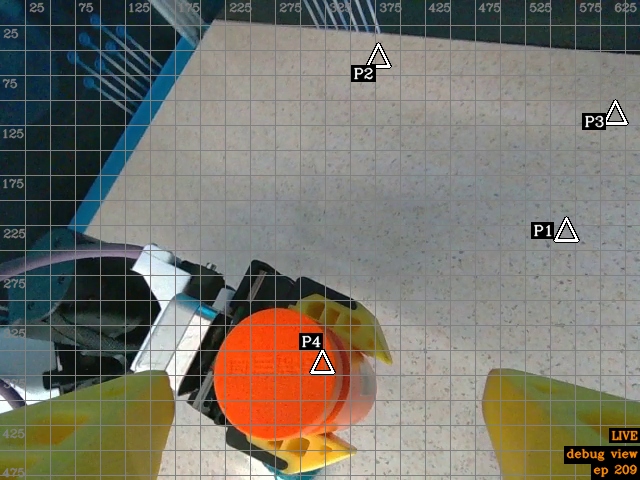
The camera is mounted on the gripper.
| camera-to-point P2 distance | 0.54 m |
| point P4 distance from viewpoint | 0.15 m |
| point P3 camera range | 0.38 m |
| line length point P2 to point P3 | 0.29 m |
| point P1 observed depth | 0.37 m |
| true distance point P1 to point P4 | 0.32 m |
